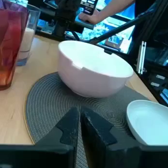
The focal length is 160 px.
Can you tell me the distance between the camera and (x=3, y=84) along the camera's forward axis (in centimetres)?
30.3

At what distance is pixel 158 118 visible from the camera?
1.365 ft

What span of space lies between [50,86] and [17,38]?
14.6cm

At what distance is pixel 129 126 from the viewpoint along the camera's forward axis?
1.074ft

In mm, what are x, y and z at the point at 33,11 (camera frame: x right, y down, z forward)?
(-114, -165, 343)

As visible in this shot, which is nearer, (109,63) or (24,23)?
(24,23)

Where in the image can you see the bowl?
(95, 69)

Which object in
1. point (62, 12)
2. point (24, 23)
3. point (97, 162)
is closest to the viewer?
point (97, 162)

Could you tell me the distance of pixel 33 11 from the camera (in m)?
0.34

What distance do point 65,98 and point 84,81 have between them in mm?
67

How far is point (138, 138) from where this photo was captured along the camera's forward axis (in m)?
0.30

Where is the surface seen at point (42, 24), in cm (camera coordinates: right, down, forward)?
(-22.0, -31.7, 81.3)

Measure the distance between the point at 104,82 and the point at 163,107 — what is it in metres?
0.21

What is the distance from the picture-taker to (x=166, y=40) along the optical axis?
2.605 feet

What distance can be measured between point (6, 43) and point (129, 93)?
38.1cm

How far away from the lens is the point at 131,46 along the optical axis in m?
0.81

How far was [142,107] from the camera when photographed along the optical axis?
0.41 m

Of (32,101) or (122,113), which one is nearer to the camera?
(32,101)
